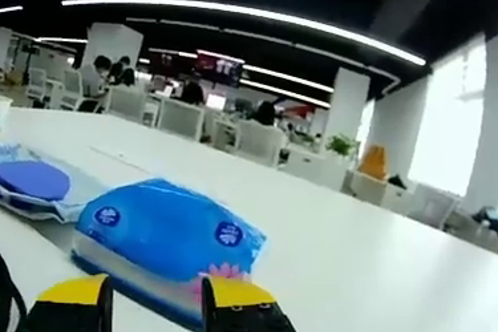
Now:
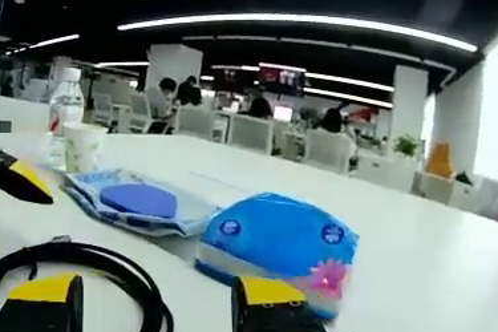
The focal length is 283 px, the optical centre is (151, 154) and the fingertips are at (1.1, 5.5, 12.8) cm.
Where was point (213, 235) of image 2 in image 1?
[89, 223]
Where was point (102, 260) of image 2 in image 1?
out of view
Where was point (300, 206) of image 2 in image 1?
[193, 198]
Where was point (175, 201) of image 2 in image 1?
[68, 182]
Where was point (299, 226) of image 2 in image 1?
[189, 221]
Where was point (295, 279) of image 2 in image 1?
[182, 283]
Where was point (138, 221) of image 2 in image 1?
[21, 202]
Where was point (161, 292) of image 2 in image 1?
[12, 281]
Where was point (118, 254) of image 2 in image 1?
out of view
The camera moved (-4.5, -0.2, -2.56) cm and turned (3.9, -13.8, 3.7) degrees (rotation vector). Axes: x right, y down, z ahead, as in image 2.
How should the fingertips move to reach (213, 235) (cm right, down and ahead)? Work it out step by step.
Same point in image 1: (89, 223)
Lens distortion: too large to triangulate
Depth by eye ≈ 22.8 cm
Right of the camera ≈ 5.2 cm
Down from the camera ≈ 6.9 cm
From the fingertips = (right, down, depth) - fingertips = (5.2, 6.9, 22.8) - (1.1, 5.5, 12.8) = (4.1, 1.4, 10.0) cm
Between the fingers? no
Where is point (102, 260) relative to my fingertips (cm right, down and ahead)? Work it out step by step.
Same point in image 1: out of view, so can't triangulate
Depth by eye ≈ 20.4 cm
Right of the camera ≈ -3.7 cm
Down from the camera ≈ 8.2 cm
From the fingertips = (right, down, depth) - fingertips = (-3.7, 8.2, 20.4) - (1.1, 5.5, 12.8) = (-4.8, 2.7, 7.6) cm
Between the fingers? no
